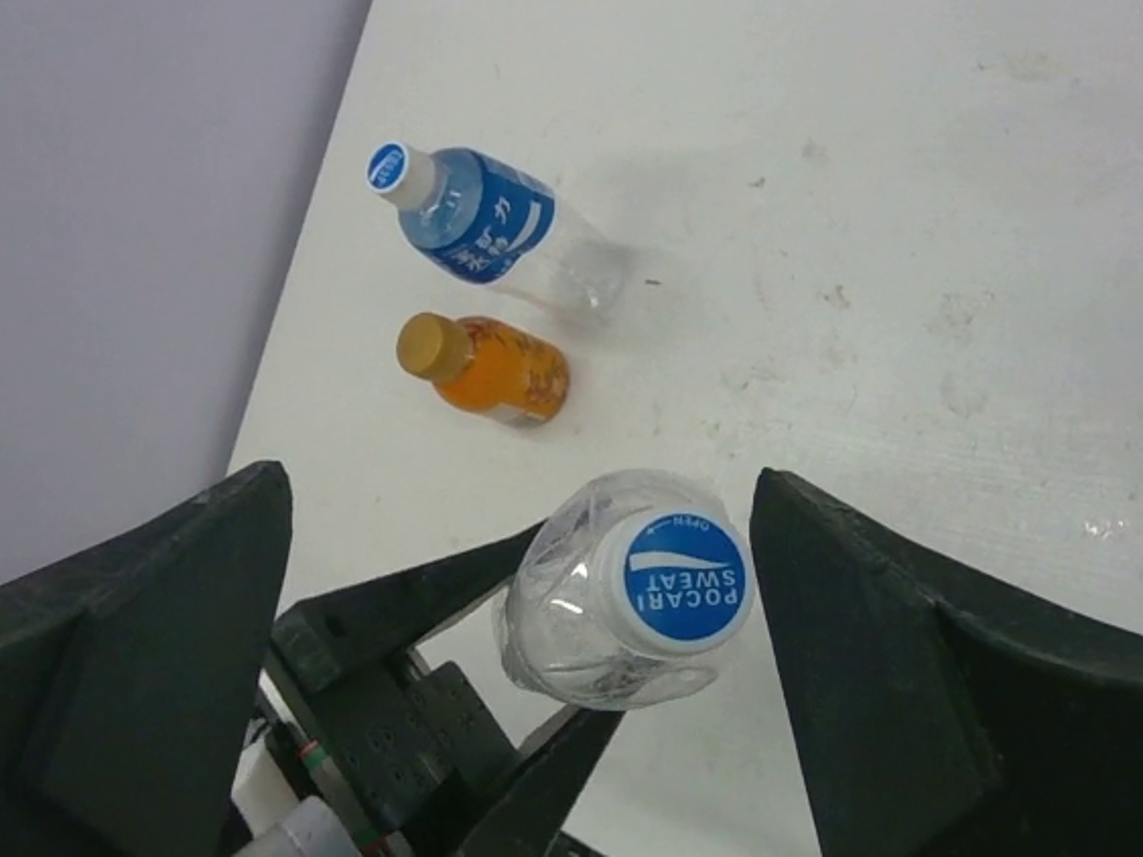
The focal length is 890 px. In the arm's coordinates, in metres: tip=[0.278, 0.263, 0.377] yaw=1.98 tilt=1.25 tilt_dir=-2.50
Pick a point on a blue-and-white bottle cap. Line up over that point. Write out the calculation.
Blue-and-white bottle cap: at (677, 577)
Going straight down, the gripper lands at: (963, 585)
Error right in the picture ≈ 0.008 m, ignoring height (the point only appears left of the landing spot because of the viewpoint)
Error up in the picture ≈ -0.014 m
Picture right, in the arm's axes = (cos(yaw), sin(yaw)) = (cos(1.98), sin(1.98)) = (-0.398, 0.917)
Picture up, in the arm's axes = (-sin(yaw), cos(yaw)) = (-0.917, -0.398)
Move = error right · picture right + error up · picture up = 0.008 · (-0.398, 0.917) + (-0.014) · (-0.917, -0.398) = (0.010, 0.013) m
New position = tip + move = (0.278, 0.263) + (0.010, 0.013) = (0.288, 0.276) m
Distance to move = √(0.010² + 0.013²) = 0.016 m
Already lined up (within 0.02 m)? 0.016 < 0.02, so yes
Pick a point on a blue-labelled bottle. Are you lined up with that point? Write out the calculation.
Blue-labelled bottle: at (486, 218)
Going straight down, the gripper lands at: (963, 585)
Error right in the picture ≈ -0.188 m
Error up in the picture ≈ 0.196 m
Picture right, in the arm's axes = (cos(yaw), sin(yaw)) = (cos(1.98), sin(1.98)) = (-0.398, 0.917)
Picture up, in the arm's axes = (-sin(yaw), cos(yaw)) = (-0.917, -0.398)
Move = error right · picture right + error up · picture up = -0.188 · (-0.398, 0.917) + 0.196 · (-0.917, -0.398) = (-0.105, -0.250) m
New position = tip + move = (0.278, 0.263) + (-0.105, -0.250) = (0.173, 0.013) m
Distance to move = √((-0.105)² + (-0.250)²) = 0.271 m
Lined up (within 0.02 m)? 0.271 ≥ 0.02, so no
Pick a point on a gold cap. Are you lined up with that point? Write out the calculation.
Gold cap: at (431, 338)
Going straight down, the gripper lands at: (963, 585)
Error right in the picture ≈ -0.256 m
Error up in the picture ≈ 0.150 m
Picture right, in the arm's axes = (cos(yaw), sin(yaw)) = (cos(1.98), sin(1.98)) = (-0.398, 0.917)
Picture up, in the arm's axes = (-sin(yaw), cos(yaw)) = (-0.917, -0.398)
Move = error right · picture right + error up · picture up = -0.256 · (-0.398, 0.917) + 0.150 · (-0.917, -0.398) = (-0.036, -0.294) m
New position = tip + move = (0.278, 0.263) + (-0.036, -0.294) = (0.242, -0.031) m
Distance to move = √((-0.036)² + (-0.294)²) = 0.296 m
Lined up (within 0.02 m)? 0.296 ≥ 0.02, so no
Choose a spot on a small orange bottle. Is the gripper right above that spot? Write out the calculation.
Small orange bottle: at (496, 374)
Going straight down, the gripper lands at: (963, 585)
Error right in the picture ≈ -0.242 m
Error up in the picture ≈ 0.136 m
Picture right, in the arm's axes = (cos(yaw), sin(yaw)) = (cos(1.98), sin(1.98)) = (-0.398, 0.917)
Picture up, in the arm's axes = (-sin(yaw), cos(yaw)) = (-0.917, -0.398)
Move = error right · picture right + error up · picture up = -0.242 · (-0.398, 0.917) + 0.136 · (-0.917, -0.398) = (-0.028, -0.276) m
New position = tip + move = (0.278, 0.263) + (-0.028, -0.276) = (0.250, -0.013) m
Distance to move = √((-0.028)² + (-0.276)²) = 0.277 m
Lined up (within 0.02 m)? 0.277 ≥ 0.02, so no
